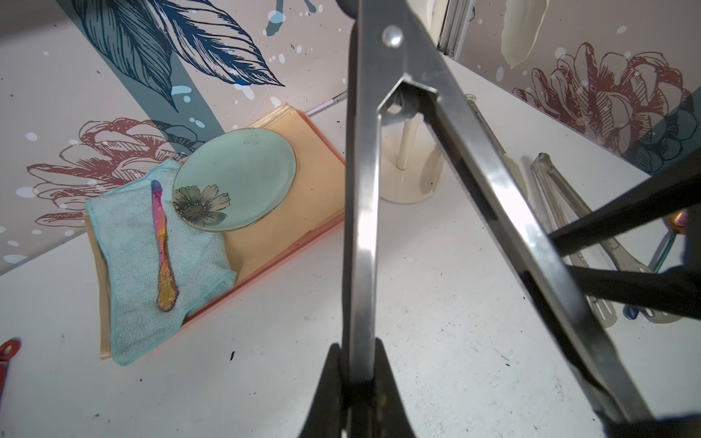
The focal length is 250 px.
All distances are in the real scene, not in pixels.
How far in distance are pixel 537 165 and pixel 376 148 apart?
1.430ft

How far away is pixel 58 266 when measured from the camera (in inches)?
14.31

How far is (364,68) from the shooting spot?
6.8 cm

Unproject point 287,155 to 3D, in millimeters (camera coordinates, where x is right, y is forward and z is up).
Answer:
(-102, 410, 92)

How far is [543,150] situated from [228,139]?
1.807ft

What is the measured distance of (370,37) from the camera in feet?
0.222

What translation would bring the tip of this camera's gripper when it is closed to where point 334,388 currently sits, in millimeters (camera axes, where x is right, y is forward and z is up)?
(-4, -25, 4)

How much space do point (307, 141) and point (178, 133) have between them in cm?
22.3

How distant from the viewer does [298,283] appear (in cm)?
33.1

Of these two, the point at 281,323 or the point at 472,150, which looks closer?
the point at 472,150

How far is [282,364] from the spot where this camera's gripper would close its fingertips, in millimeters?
232

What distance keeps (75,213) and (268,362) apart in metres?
0.410

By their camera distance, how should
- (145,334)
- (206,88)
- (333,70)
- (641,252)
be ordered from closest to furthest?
(145,334) < (641,252) < (206,88) < (333,70)

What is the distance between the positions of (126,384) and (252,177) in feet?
0.944

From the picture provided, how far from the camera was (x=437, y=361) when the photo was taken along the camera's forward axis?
278 millimetres

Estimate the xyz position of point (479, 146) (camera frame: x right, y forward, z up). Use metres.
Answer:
(0.035, 0.067, 0.017)

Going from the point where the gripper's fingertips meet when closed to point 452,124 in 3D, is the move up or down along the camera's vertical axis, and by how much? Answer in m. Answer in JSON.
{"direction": "up", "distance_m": 0.073}

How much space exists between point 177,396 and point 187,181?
28.3 cm

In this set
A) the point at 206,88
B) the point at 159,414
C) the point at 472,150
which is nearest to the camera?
the point at 472,150

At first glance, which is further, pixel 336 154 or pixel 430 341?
pixel 336 154

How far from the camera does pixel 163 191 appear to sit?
0.389 meters

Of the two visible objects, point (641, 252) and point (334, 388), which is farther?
point (641, 252)

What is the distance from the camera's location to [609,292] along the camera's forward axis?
102 millimetres

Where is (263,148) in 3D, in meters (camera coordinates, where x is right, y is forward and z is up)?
(-0.150, 0.432, 0.107)

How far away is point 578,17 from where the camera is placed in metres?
0.421

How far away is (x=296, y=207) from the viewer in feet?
1.233

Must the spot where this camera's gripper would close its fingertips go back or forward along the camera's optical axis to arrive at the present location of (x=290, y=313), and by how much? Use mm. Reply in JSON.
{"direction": "forward", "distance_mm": 216}
